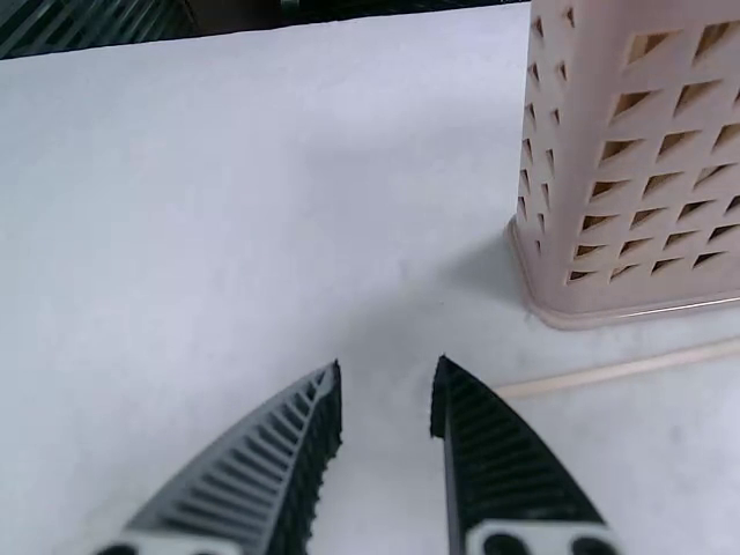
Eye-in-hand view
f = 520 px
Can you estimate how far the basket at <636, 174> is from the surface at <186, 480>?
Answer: Around 0.152 m
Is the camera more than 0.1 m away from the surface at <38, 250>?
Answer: Yes
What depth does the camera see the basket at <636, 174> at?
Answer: Around 0.164 m
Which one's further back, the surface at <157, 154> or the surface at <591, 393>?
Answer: The surface at <157, 154>
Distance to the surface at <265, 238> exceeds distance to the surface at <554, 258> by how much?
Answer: Around 0.081 m
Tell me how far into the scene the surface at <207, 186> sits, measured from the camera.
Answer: Around 0.315 m
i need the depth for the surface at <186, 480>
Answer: Around 0.089 m
